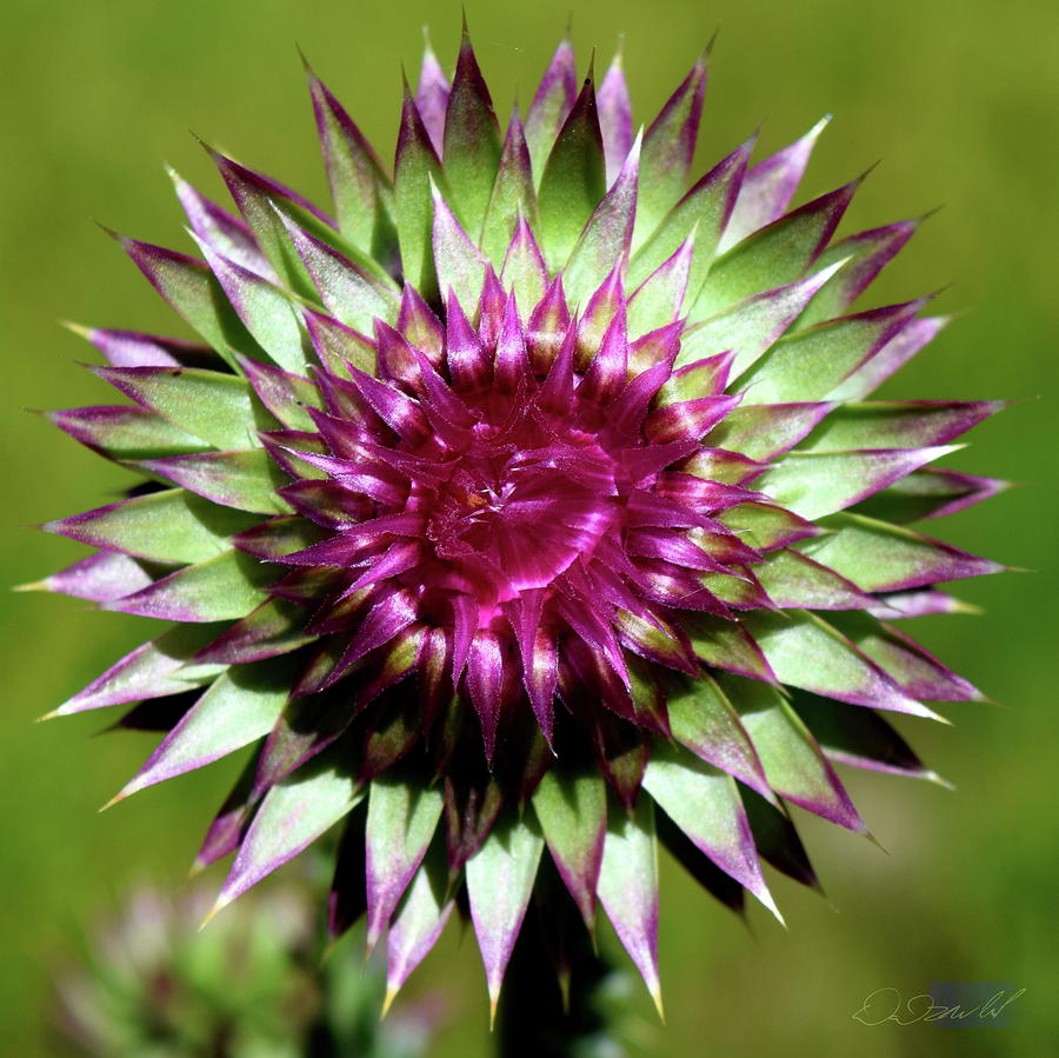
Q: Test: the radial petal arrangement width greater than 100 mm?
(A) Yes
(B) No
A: (B) No
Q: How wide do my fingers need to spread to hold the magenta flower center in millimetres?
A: 10 mm
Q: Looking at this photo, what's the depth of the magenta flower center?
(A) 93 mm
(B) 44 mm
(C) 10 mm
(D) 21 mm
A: (A) 93 mm
